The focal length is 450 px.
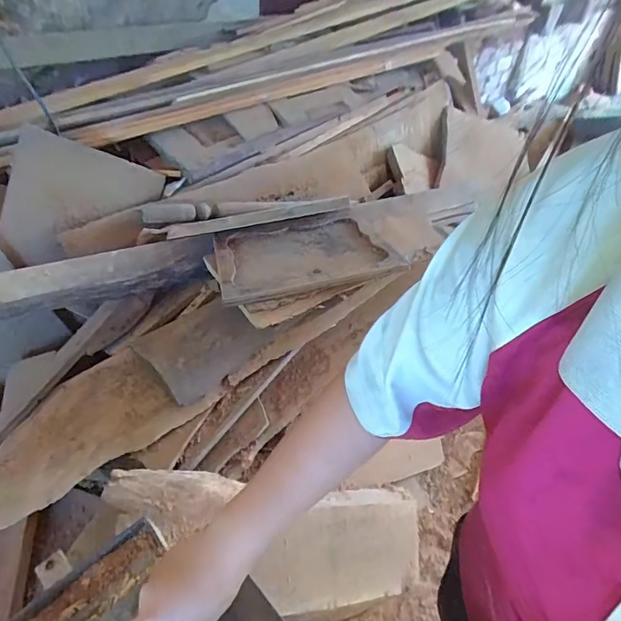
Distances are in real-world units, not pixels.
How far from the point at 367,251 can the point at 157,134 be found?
724 mm

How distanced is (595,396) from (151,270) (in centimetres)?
101.4

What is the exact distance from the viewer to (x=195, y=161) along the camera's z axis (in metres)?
1.28

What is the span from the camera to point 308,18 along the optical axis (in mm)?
1712

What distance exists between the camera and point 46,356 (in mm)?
1095

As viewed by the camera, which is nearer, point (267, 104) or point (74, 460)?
point (74, 460)

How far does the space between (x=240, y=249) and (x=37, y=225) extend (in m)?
0.58

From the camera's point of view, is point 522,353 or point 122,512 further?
point 122,512

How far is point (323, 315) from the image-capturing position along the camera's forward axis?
1066 mm

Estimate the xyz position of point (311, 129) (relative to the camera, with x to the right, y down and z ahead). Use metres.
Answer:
(0.003, -0.593, 1.463)

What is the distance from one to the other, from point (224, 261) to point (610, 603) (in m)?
0.91

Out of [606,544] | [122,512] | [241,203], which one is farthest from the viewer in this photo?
[241,203]

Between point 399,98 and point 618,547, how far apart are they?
1.73 m

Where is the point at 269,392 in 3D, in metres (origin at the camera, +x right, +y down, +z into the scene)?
(-0.093, 0.188, 1.026)

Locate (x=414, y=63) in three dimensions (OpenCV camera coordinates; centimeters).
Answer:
(39.4, -93.4, 169.0)

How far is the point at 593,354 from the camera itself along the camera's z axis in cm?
18.4

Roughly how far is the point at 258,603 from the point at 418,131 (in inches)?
69.34

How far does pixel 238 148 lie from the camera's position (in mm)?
1332

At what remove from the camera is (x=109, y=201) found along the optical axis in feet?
4.07

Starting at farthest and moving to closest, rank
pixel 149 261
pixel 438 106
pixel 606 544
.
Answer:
pixel 438 106, pixel 149 261, pixel 606 544

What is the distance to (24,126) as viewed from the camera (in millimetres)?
1113

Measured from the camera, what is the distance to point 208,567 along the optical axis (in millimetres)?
357

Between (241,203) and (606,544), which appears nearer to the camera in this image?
(606,544)
